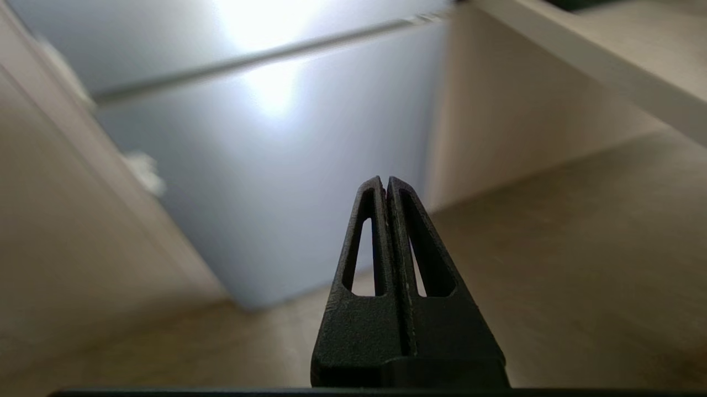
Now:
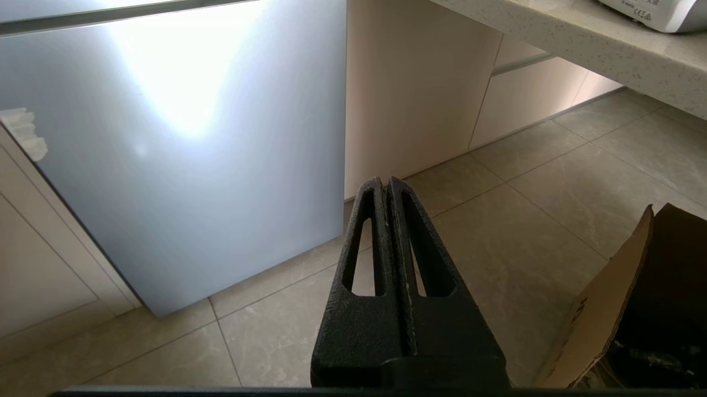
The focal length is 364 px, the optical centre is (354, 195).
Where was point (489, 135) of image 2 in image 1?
[593, 148]
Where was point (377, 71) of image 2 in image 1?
[471, 90]
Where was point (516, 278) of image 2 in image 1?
[608, 319]
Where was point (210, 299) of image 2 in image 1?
[291, 300]
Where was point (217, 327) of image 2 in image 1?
[295, 328]
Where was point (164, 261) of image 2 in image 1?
[252, 268]
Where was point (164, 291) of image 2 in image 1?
[250, 292]
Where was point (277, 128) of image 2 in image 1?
[363, 156]
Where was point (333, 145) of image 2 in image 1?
[418, 169]
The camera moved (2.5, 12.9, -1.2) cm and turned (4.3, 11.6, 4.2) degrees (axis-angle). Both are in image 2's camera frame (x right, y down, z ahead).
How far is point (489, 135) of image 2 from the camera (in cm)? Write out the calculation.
Match in image 1: (593, 148)
Lens distortion: small
With the camera's turn undone = (593, 148) rotated by (-4.3, -11.6, -4.2) degrees = (495, 166)
Parallax in y = 166 - 135 = 31 px
Pixels from centre = 166 - 195 = -29 px
Depth = (focal length * move down - pixels from centre * move ahead) / parallax = (364 * 12.9 - (-29) * (-1.2)) / 31 = (4695.6 - 34.8) / 31 = 4660.8 / 31 = 150.3 cm
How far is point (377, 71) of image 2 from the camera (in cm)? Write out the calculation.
Match in image 1: (471, 90)
Lens distortion: small
With the camera's turn undone = (471, 90) rotated by (-4.3, -11.6, -4.2) degrees = (386, 117)
Parallax in y = 117 - 71 = 46 px
Pixels from centre = 117 - 195 = -78 px
Depth = (focal length * move down - pixels from centre * move ahead) / parallax = (364 * 12.9 - (-78) * (-1.2)) / 46 = (4695.6 - 93.6) / 46 = 4602 / 46 = 100.0 cm
